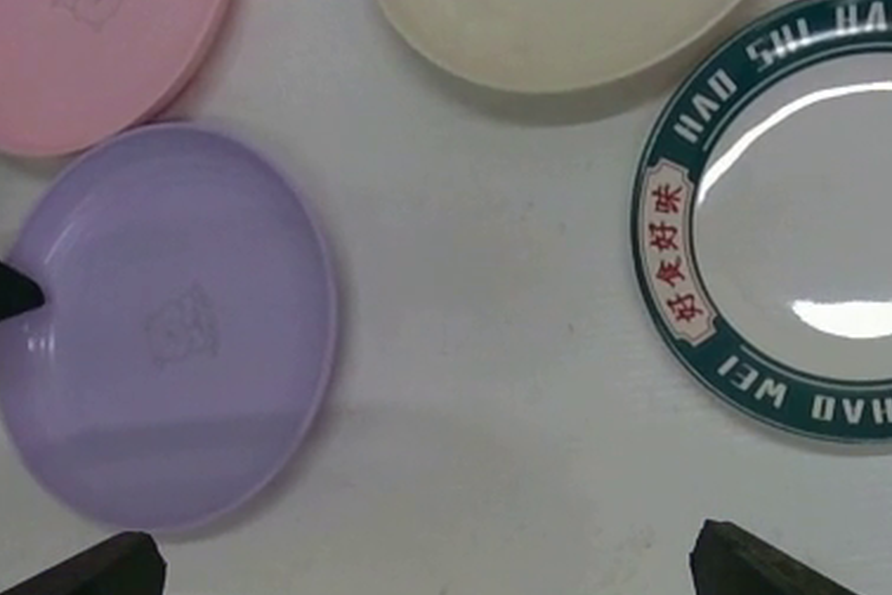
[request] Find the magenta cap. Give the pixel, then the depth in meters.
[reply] not in view
[request] How long is a straight line from the fingertips to the purple plate at column 166, row 319 in meters?
[reply] 0.360
